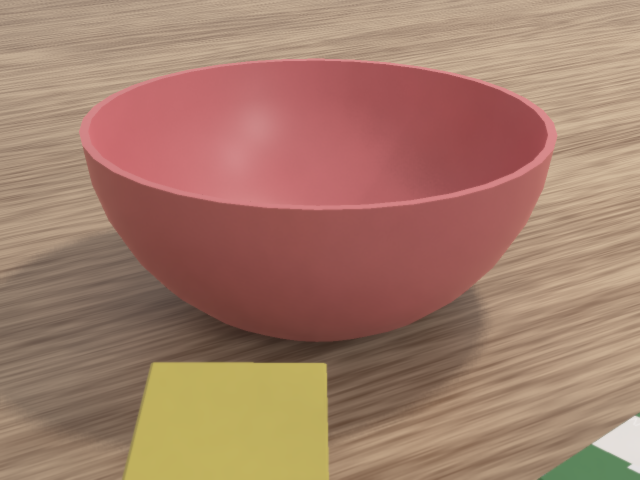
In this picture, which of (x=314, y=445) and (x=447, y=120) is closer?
(x=314, y=445)

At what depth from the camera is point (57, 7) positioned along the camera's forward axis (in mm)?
850

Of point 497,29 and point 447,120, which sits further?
point 497,29

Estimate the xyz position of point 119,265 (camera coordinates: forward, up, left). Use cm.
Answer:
(45.3, -1.0, 7.6)

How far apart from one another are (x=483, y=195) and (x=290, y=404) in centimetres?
10.0

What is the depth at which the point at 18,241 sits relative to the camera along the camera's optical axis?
0.473 meters

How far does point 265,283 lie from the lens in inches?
13.76

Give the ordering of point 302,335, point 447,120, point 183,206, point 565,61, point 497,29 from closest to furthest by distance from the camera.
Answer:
point 183,206 < point 302,335 < point 447,120 < point 565,61 < point 497,29

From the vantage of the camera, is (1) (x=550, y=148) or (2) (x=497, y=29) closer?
(1) (x=550, y=148)

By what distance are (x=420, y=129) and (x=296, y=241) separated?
145mm

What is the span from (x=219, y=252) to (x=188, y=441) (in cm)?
9.0

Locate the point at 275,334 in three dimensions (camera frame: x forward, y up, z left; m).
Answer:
(0.383, -0.030, 0.014)

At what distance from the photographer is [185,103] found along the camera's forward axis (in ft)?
1.504

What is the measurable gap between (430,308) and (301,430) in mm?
117

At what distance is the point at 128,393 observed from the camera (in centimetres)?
36.8

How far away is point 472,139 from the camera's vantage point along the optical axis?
17.76 inches

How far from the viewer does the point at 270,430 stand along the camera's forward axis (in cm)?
27.1

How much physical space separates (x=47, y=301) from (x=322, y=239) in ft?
0.439

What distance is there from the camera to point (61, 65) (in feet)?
2.329

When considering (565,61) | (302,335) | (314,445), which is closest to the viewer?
(314,445)

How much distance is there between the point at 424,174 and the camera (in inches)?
18.27

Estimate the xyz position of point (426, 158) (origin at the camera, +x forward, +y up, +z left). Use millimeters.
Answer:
(465, 32, -42)

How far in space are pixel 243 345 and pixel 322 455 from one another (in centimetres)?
13.7
